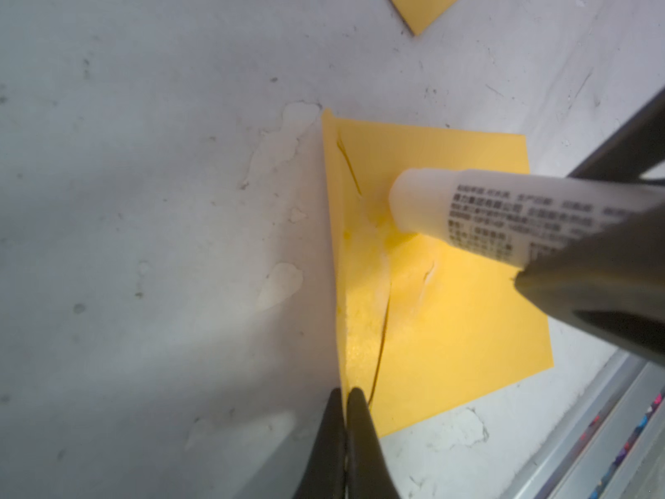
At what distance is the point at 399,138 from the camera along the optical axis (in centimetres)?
10.8

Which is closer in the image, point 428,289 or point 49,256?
point 49,256

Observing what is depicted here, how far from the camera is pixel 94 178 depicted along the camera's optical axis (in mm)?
79

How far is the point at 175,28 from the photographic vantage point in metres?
0.087

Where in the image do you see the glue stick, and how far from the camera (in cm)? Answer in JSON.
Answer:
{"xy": [514, 221], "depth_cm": 7.0}

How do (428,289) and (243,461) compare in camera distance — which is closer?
(243,461)

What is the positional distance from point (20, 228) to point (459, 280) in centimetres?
13.9

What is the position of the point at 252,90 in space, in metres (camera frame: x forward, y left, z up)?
(0.093, 0.026, 0.049)

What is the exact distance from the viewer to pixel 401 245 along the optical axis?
10.7 cm

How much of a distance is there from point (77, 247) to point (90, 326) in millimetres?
20

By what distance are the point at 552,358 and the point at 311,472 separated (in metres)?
0.136

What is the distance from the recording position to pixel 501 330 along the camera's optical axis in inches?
4.83

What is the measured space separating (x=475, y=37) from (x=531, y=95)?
4.3 cm

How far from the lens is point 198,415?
3.37 inches

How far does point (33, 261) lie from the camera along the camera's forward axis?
7.5 centimetres

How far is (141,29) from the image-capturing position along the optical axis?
84 mm

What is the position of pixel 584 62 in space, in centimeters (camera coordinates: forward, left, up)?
(15.6, -15.0, 10.4)

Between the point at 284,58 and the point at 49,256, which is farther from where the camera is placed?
the point at 284,58
